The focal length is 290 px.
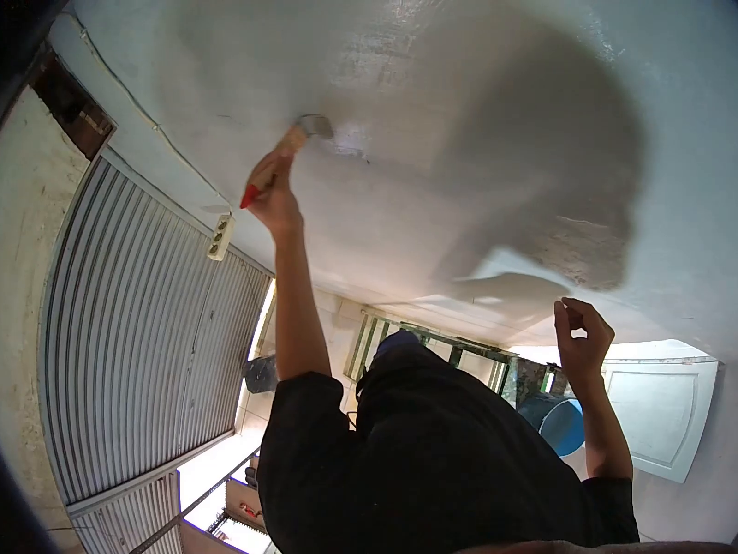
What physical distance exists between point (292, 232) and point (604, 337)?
18.08 inches

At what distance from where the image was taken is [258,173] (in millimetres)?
359

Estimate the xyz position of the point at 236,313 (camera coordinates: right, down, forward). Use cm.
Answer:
(-105.1, 28.5, 205.2)

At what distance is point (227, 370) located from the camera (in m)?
2.074

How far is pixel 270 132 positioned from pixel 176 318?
4.832ft

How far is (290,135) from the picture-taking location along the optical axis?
0.361 metres

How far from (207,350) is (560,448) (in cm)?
205.6

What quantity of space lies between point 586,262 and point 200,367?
216.6 cm

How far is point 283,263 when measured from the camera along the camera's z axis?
39.8cm

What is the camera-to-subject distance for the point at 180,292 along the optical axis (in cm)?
137.2

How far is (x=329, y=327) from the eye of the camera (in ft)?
7.900

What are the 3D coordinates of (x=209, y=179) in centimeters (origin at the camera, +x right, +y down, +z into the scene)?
(-47.8, -28.4, 71.2)

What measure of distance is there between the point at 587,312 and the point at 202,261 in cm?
180.2

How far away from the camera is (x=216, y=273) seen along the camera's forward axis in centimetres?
169.4

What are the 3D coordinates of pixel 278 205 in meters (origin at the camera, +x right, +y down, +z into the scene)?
(-0.128, -0.100, 0.377)

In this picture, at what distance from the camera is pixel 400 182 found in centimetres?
45.7

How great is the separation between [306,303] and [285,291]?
4.0 centimetres

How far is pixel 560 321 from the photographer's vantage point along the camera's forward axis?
32.1cm
